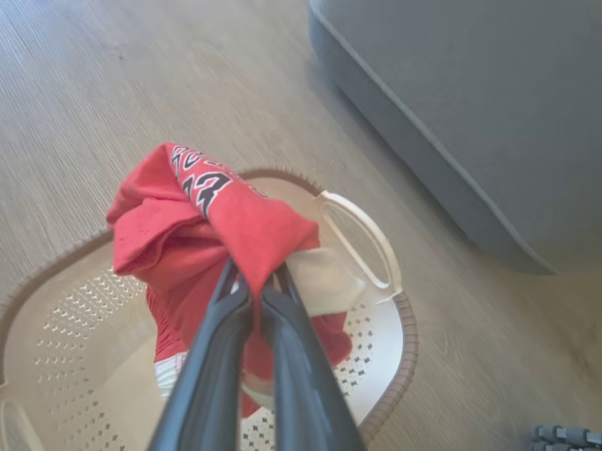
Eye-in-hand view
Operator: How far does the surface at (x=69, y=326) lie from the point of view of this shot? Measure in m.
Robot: Approximately 0.246 metres.
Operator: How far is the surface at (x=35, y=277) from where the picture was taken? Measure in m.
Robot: Somewhere near 0.188 metres.
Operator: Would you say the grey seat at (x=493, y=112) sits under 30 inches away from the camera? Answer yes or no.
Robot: yes
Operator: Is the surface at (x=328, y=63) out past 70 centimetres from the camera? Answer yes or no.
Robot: no
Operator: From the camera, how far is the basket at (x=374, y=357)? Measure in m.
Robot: I'd say 0.296 metres.
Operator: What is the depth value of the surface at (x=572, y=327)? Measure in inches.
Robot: It's 22.9 inches away.
